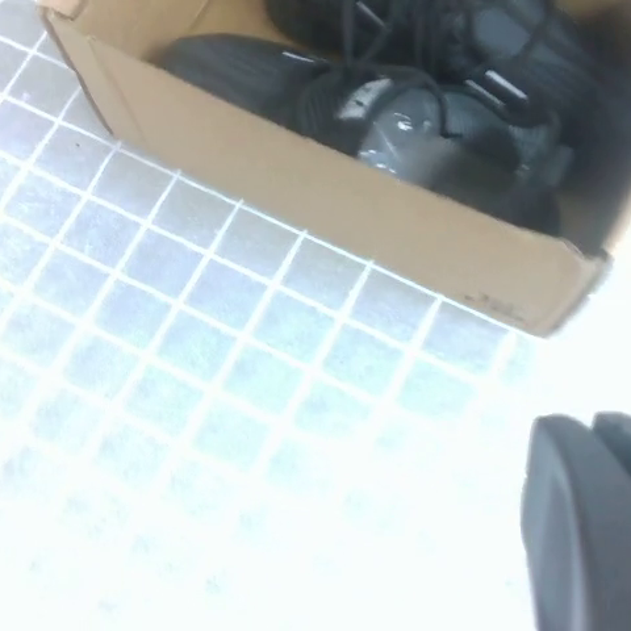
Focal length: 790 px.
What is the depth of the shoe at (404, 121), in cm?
49.2
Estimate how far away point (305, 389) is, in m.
0.48
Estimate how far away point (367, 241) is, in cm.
47.5
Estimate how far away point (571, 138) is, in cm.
46.4
